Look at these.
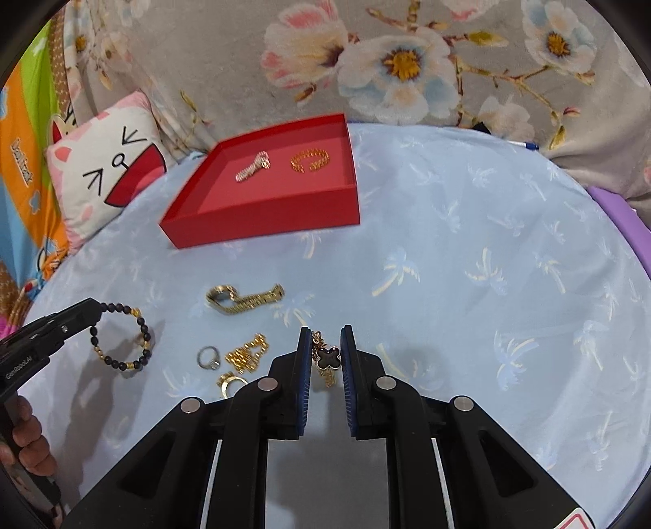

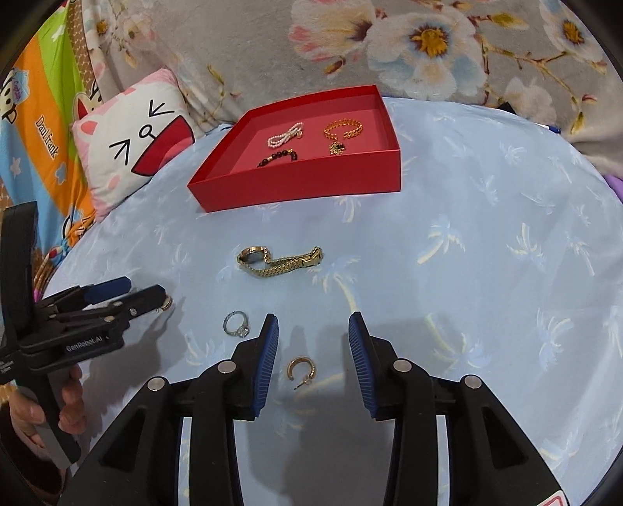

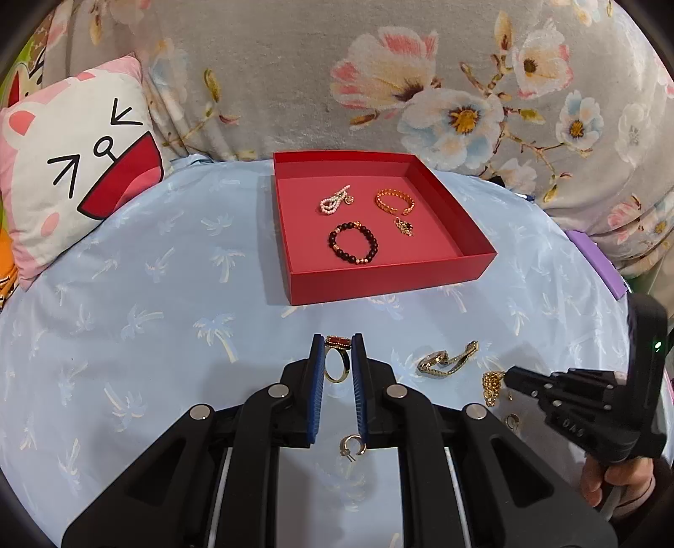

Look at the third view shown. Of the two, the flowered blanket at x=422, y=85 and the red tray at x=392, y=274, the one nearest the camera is the red tray.
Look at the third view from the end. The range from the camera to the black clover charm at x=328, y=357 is 12.8cm.
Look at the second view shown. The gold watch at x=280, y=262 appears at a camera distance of 19.0cm.
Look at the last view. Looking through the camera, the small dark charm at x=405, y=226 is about 34.2cm away.
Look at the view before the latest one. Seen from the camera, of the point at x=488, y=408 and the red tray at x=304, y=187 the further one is the red tray at x=304, y=187.
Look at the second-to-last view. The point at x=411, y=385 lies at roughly 6.6cm from the camera.
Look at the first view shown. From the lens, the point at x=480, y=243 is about 22.2cm away.
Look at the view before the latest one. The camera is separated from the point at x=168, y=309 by 19.3cm.
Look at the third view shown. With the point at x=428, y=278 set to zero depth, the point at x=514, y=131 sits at 12.4cm.
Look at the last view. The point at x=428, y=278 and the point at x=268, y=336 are 17.5cm apart.
